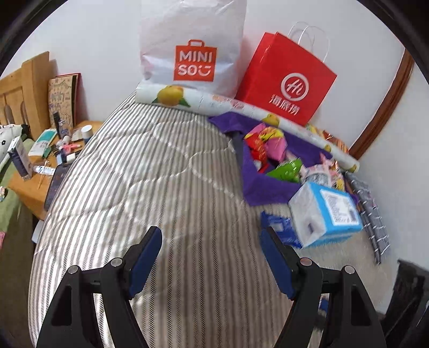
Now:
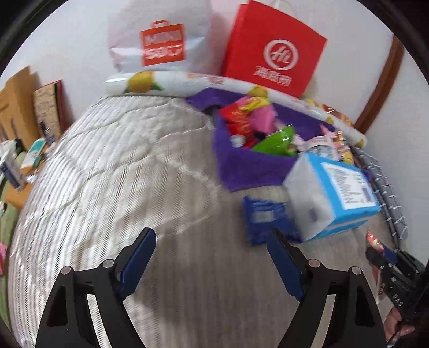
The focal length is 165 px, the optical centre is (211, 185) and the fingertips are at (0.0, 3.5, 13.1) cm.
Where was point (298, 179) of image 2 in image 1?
[301, 200]
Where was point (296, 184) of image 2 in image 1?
[299, 204]
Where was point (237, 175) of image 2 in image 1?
[257, 194]
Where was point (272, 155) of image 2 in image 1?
[283, 181]
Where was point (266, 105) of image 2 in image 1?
[280, 136]
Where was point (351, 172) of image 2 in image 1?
[341, 197]
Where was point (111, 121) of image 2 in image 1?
[143, 130]
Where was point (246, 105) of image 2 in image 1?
[263, 133]
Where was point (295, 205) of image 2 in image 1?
[297, 219]
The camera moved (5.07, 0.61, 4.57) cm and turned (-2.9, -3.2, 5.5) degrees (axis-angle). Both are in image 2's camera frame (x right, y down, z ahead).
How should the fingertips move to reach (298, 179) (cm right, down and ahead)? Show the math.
Same point in image 1: (301, 200)
Lens distortion: too large to triangulate
Depth ≈ 17.7 cm
Right of the camera ≈ 10.3 cm
Down from the camera ≈ -0.8 cm
From the fingertips = (right, down, depth) - fingertips = (10.3, -0.8, 17.7) - (0.0, 3.5, 13.1) = (10.3, -4.3, 4.6) cm
Between the fingers? no
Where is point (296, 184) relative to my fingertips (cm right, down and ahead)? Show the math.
Same point in image 1: (299, 204)
Lens distortion: too large to triangulate
Depth ≈ 18.0 cm
Right of the camera ≈ 10.2 cm
Down from the camera ≈ -0.2 cm
From the fingertips = (right, down, depth) - fingertips = (10.2, -0.2, 18.0) - (0.0, 3.5, 13.1) = (10.2, -3.7, 4.9) cm
Between the fingers? no
